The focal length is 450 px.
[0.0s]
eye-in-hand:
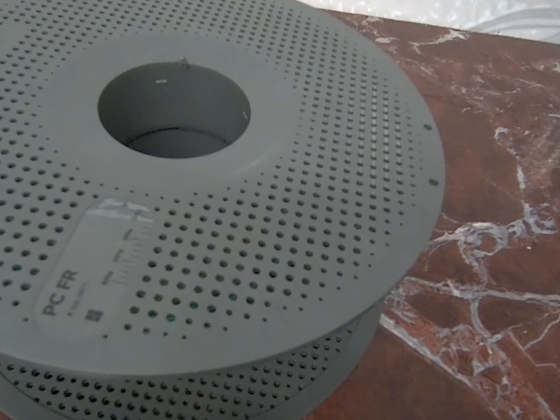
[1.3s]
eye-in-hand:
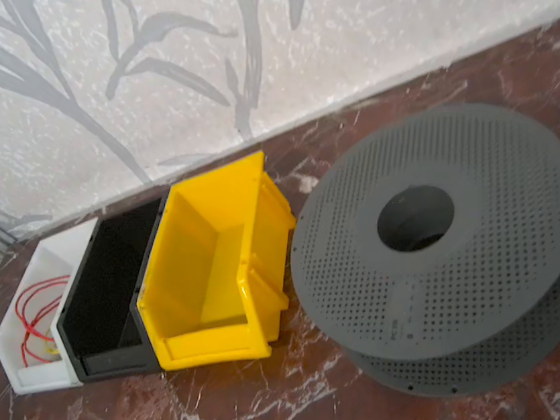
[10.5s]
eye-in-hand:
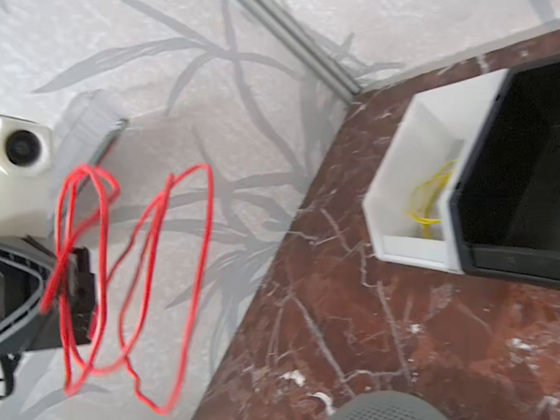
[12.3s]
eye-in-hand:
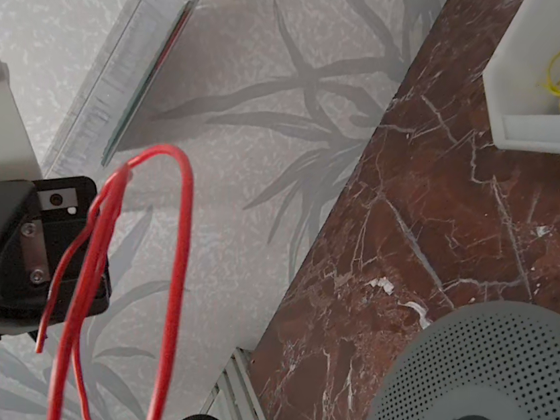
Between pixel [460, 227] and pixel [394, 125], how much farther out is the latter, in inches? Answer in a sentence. The camera's distance to pixel [394, 125] is greater than its distance to pixel [460, 227] by 9 inches.
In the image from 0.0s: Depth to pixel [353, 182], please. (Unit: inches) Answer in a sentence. The distance between the lens and pixel [353, 182] is 6 inches.
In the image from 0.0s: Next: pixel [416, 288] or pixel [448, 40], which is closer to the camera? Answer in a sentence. Between pixel [416, 288] and pixel [448, 40], the one that comes first in depth is pixel [416, 288].
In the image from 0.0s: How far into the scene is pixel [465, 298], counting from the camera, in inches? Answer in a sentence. Along the camera's viewing axis, pixel [465, 298] is 8 inches out.
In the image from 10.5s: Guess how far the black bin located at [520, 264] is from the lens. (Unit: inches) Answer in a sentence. Looking through the camera, the black bin located at [520, 264] is about 14 inches away.
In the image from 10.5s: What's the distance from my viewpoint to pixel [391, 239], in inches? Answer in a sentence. The scene depth at pixel [391, 239] is 20 inches.
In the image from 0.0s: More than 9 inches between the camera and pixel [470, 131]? Yes
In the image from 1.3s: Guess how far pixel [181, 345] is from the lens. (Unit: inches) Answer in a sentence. The estimated depth of pixel [181, 345] from the camera is 16 inches.
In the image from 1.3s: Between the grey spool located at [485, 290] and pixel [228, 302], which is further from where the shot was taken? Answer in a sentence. Measured from the camera, the farther of pixel [228, 302] and the grey spool located at [485, 290] is pixel [228, 302].
